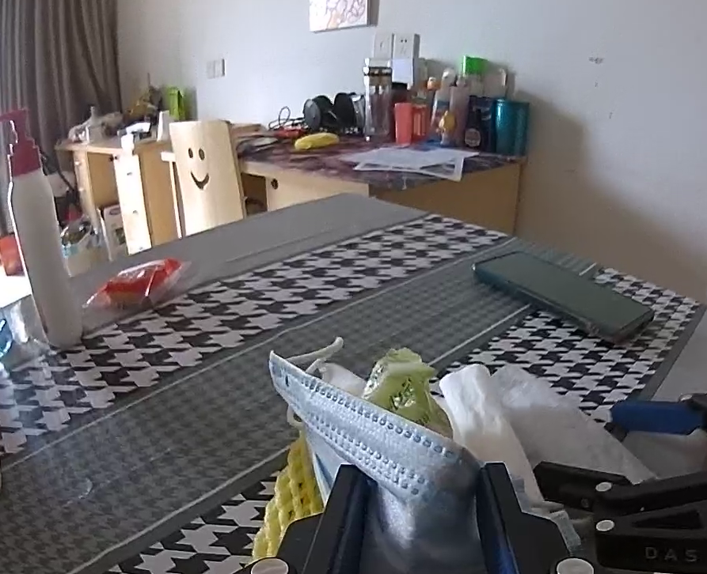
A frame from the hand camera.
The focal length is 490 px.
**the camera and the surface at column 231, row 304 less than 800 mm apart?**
yes

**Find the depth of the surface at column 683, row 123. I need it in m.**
0.90 m from the camera.

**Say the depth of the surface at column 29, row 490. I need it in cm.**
The surface at column 29, row 490 sits about 22 cm away.

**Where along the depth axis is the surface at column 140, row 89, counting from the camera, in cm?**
The surface at column 140, row 89 sits about 296 cm away.

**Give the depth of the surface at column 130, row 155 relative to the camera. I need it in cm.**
The camera is 176 cm from the surface at column 130, row 155.

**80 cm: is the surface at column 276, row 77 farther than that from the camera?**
yes

